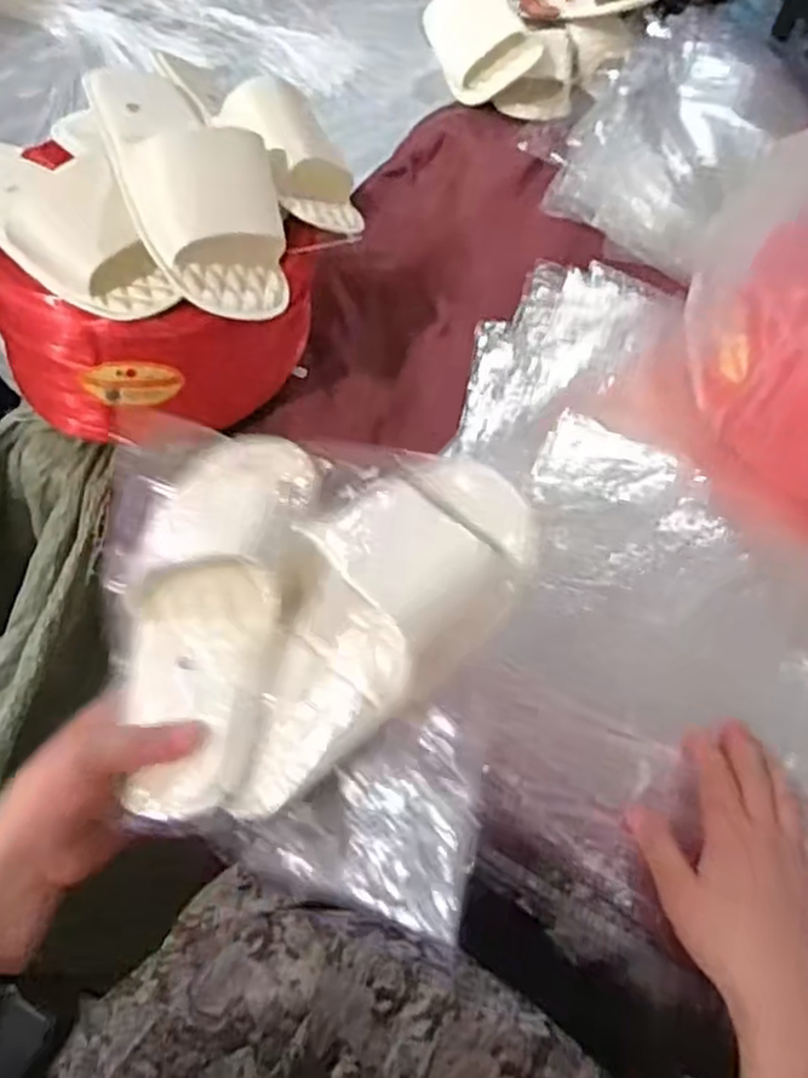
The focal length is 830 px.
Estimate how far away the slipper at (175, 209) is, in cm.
58.3
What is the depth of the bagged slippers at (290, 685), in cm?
45.8
